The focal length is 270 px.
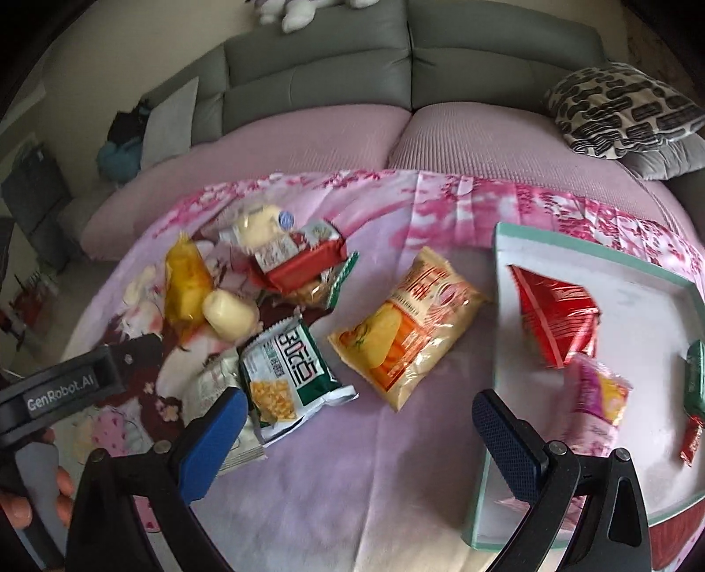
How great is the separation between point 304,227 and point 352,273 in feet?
0.182

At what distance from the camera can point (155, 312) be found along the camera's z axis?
23.9cm

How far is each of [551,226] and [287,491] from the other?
1.082ft

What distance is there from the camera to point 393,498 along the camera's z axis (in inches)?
4.90

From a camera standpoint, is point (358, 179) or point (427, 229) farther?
point (358, 179)

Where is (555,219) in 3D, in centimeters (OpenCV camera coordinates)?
(22.0, -10.1, 23.1)

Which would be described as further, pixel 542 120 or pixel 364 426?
pixel 542 120

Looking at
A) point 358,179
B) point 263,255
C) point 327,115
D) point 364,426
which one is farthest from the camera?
point 327,115

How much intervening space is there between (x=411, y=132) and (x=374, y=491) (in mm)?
592

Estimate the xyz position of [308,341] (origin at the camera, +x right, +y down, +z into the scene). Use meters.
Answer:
(-0.030, 0.019, 0.164)

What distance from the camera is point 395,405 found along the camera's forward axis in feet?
0.482

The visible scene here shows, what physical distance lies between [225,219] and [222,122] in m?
1.093

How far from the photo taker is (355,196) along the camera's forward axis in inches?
11.60

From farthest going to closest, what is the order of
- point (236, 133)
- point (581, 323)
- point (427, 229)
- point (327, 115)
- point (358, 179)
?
point (236, 133) > point (327, 115) > point (358, 179) > point (427, 229) > point (581, 323)

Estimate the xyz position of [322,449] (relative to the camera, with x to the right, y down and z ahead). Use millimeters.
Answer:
(-21, 84, 148)

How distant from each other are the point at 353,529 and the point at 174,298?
21.5 cm

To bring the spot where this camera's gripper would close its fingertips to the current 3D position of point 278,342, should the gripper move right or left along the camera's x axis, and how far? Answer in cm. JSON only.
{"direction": "left", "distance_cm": 5.2}

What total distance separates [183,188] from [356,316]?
2.051 ft

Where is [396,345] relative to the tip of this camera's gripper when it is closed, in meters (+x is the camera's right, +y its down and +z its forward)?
(0.021, -0.016, 0.025)

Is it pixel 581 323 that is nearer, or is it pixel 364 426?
pixel 581 323

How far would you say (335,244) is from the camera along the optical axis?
19.4 cm

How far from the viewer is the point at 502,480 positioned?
11.6 centimetres

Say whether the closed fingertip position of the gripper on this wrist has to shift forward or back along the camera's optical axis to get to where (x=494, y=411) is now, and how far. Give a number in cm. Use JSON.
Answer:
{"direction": "back", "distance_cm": 4.1}

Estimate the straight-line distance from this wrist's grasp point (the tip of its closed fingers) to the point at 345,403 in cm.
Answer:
4.1

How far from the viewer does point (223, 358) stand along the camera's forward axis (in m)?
0.176

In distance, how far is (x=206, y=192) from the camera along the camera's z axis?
0.403m

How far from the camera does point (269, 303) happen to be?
224 mm
